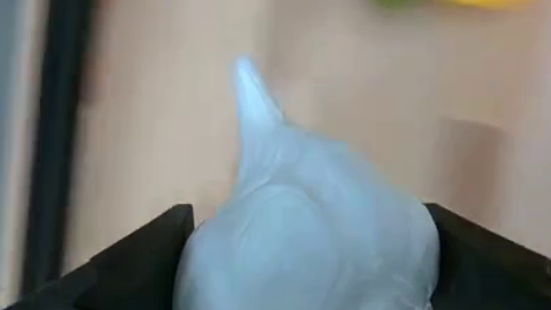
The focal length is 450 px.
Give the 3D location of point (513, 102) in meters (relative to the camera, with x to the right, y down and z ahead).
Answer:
(0.113, -0.025, 0.214)

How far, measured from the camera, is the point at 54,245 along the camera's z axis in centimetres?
25.5

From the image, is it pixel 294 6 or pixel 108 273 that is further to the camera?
pixel 294 6

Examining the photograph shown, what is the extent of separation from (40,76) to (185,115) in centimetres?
8.1

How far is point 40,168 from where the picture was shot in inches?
9.64

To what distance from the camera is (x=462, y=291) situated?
0.281 ft

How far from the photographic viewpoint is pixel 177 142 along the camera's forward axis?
24.3 cm

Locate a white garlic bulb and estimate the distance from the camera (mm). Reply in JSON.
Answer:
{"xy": [300, 258], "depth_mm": 79}

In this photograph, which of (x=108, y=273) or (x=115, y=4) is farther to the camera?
(x=115, y=4)

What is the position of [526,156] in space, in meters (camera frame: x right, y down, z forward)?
(0.120, 0.001, 0.216)

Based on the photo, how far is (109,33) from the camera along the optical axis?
0.795ft

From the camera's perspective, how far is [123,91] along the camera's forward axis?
245mm

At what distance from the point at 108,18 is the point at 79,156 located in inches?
3.13

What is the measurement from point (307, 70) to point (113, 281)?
0.176 metres

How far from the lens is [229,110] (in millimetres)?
237

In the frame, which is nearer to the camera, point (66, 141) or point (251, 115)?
point (251, 115)

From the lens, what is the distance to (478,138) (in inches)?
8.59

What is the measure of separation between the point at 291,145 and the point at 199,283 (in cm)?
3.5
